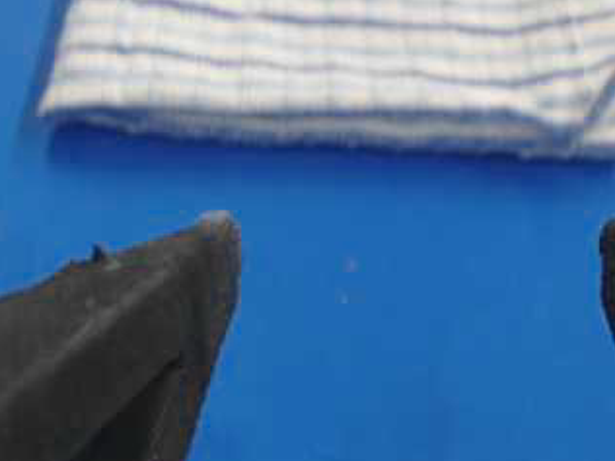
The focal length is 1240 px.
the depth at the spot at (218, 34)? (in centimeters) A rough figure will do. 41 centimeters
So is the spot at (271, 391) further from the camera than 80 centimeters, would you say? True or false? false
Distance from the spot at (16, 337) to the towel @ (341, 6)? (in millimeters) 324 millimeters
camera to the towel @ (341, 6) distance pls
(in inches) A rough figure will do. 17 inches
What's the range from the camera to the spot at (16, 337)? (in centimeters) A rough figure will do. 11 centimeters
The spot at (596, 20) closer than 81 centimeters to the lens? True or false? true
